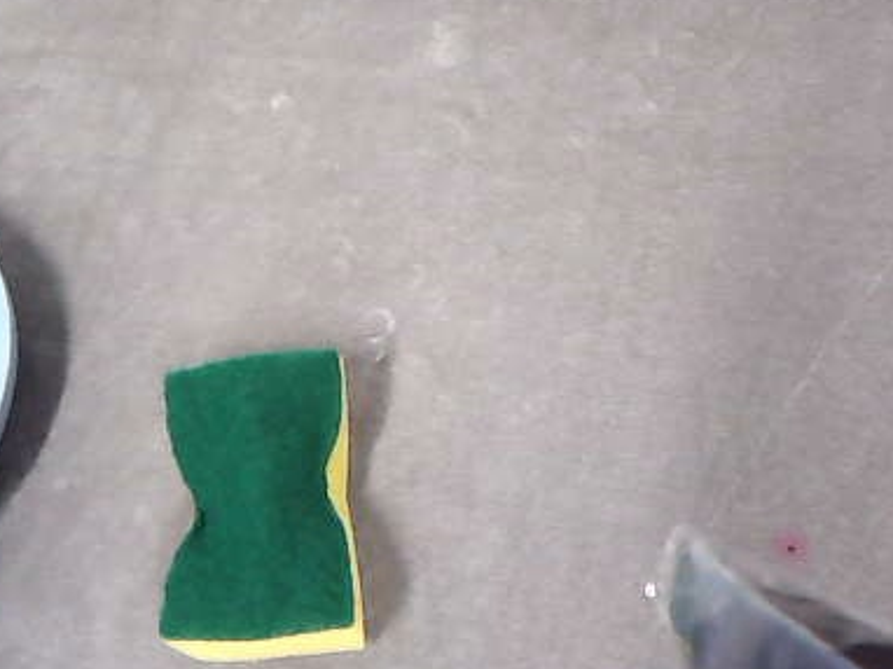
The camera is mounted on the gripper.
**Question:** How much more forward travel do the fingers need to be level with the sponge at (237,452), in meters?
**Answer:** 0.210 meters.

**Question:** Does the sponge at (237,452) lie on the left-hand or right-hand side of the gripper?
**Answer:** Left.

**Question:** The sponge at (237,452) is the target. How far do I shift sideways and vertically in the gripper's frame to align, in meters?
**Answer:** Left 0.028 meters, down 0.090 meters.

